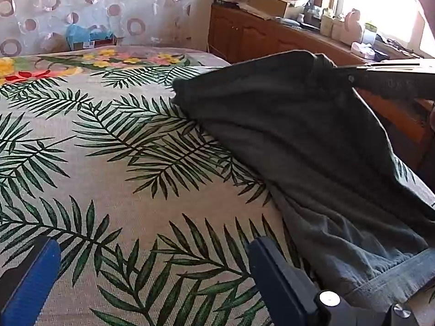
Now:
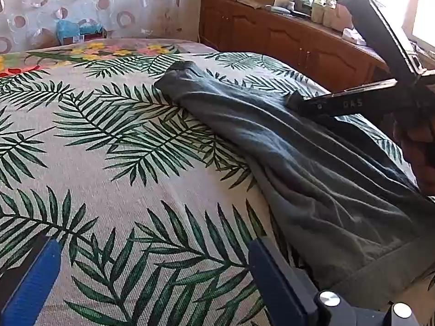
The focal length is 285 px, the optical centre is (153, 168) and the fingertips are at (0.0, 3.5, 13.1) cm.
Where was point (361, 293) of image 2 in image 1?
[368, 303]
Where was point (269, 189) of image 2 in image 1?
[283, 204]
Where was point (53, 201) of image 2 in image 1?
[76, 211]
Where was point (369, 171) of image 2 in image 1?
[378, 191]
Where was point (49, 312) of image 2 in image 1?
[76, 320]
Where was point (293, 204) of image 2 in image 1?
[306, 220]
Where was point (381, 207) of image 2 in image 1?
[389, 224]
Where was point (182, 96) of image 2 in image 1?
[200, 110]
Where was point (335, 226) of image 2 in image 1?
[344, 241]
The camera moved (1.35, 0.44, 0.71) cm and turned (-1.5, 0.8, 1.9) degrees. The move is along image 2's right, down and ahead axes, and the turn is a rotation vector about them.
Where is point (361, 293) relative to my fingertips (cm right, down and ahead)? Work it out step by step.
Match in image 1: (368, 303)
Lens distortion: too large to triangulate
Depth by eye ≈ 11.4 cm
Right of the camera ≈ 11.5 cm
Down from the camera ≈ 6.9 cm
From the fingertips = (right, down, depth) - fingertips = (11.5, 6.9, 11.4) - (0.0, 3.5, 13.1) = (11.5, 3.4, -1.7) cm
Is that point where the fingertips would close? no
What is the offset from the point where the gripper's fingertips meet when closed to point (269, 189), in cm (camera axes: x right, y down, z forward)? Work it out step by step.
Match in image 1: (283, 204)
Lens distortion: too large to triangulate
Depth by eye ≈ 19.7 cm
Right of the camera ≈ 8.5 cm
Down from the camera ≈ 1.5 cm
From the fingertips = (right, down, depth) - fingertips = (8.5, 1.5, 19.7) - (0.0, 3.5, 13.1) = (8.5, -2.0, 6.6) cm
Is that point where the fingertips would close? no
